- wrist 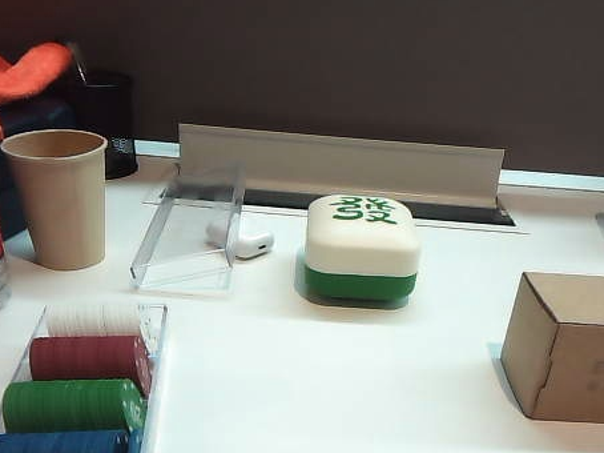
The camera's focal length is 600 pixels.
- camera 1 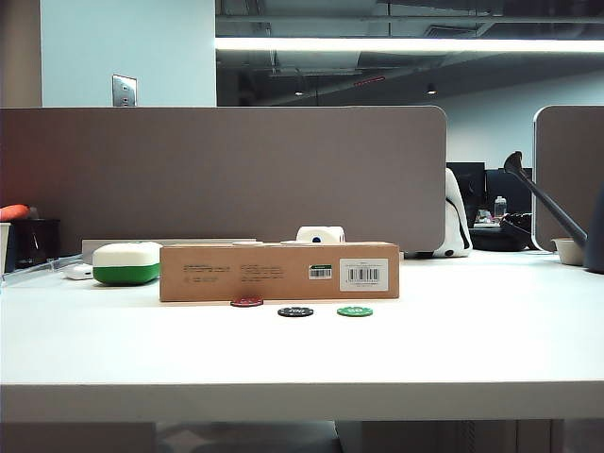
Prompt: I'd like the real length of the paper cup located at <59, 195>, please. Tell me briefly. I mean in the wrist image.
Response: 109 mm or so.

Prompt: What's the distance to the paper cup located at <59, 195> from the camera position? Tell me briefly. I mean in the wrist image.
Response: 444 mm from the camera.

